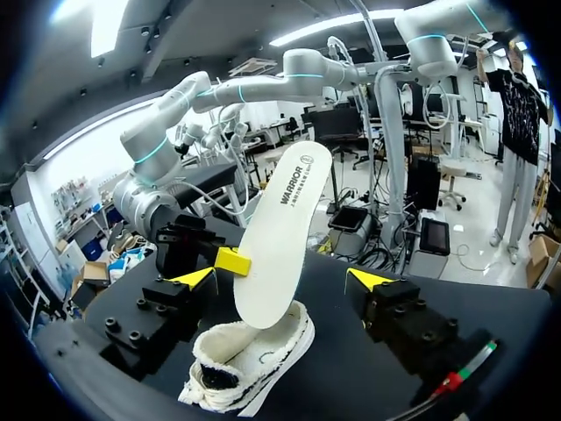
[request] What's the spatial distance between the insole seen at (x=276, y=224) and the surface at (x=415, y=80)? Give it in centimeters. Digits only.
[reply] 83.8
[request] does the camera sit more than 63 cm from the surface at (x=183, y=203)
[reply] Yes
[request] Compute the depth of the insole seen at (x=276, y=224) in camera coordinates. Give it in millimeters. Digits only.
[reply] 212
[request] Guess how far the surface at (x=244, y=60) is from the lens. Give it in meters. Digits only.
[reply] 3.803
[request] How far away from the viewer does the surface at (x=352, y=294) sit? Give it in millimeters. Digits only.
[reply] 98
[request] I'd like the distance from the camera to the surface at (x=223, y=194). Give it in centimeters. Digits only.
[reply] 219.3
